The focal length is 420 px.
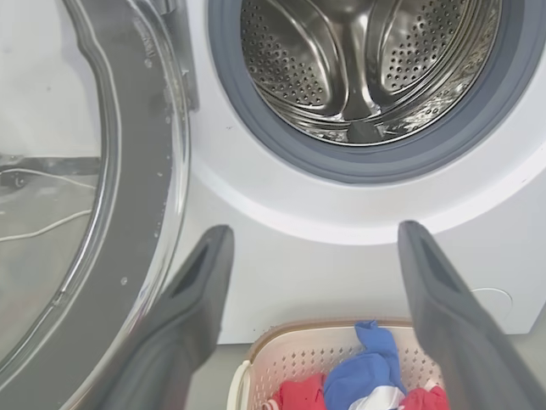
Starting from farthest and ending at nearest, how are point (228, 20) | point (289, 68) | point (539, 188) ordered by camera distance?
point (289, 68) > point (539, 188) > point (228, 20)

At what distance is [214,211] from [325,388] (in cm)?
26.0

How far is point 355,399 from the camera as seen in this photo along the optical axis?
0.492m

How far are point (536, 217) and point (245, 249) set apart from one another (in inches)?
14.96

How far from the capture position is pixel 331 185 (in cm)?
50.8

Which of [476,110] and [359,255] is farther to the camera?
[359,255]

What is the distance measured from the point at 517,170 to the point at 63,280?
0.486 meters

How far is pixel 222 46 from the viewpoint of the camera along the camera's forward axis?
42.5 cm

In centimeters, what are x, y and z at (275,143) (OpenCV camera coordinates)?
(0.2, -7.0, 48.3)

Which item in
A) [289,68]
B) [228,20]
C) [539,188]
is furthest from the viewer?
[289,68]

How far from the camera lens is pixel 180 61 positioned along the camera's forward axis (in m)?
0.434

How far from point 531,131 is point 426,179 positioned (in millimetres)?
134

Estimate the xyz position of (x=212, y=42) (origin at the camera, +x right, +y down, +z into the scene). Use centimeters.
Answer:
(-5.9, -16.0, 42.3)

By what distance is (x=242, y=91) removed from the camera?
44.9 centimetres

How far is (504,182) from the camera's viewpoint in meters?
0.487

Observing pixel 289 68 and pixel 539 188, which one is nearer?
pixel 539 188

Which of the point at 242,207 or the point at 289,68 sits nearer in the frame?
the point at 242,207

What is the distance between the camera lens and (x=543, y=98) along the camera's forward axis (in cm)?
42.8

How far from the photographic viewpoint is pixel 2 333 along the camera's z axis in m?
0.294

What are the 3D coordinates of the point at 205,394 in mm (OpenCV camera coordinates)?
(-99, 279, 634)

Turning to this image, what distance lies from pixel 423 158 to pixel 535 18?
0.606 ft

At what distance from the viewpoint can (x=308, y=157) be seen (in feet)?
1.620

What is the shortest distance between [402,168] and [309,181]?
11.3 cm
